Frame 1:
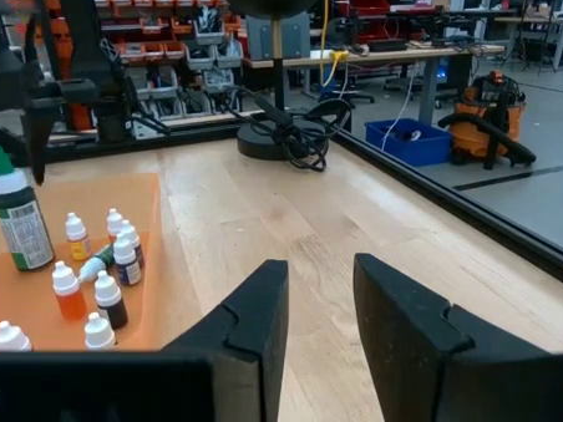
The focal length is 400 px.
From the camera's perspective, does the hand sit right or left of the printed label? right
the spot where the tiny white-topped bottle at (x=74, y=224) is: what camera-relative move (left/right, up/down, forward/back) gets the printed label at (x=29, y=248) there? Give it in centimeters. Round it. right by 4cm, up by 2cm and forward by 1cm
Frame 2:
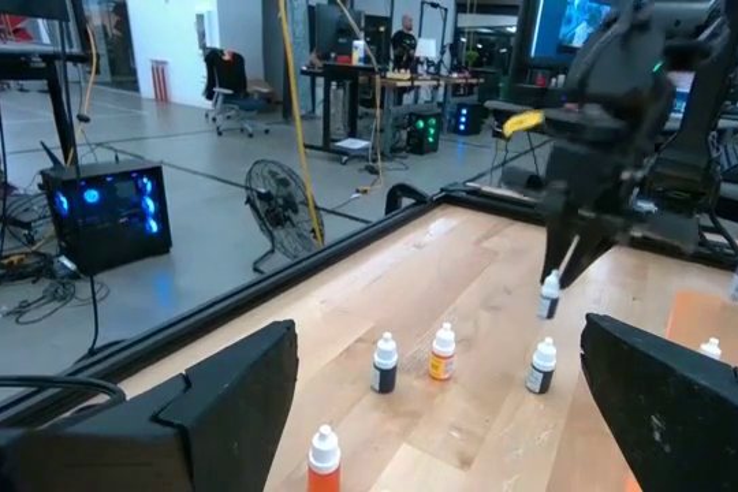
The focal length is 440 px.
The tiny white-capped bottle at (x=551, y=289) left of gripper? no
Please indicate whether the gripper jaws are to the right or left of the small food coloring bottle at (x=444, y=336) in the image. left
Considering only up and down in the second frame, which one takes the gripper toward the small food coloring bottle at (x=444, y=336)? down
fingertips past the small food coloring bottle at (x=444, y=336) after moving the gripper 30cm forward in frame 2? yes
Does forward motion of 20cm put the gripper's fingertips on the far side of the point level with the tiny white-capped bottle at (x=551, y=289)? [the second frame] no
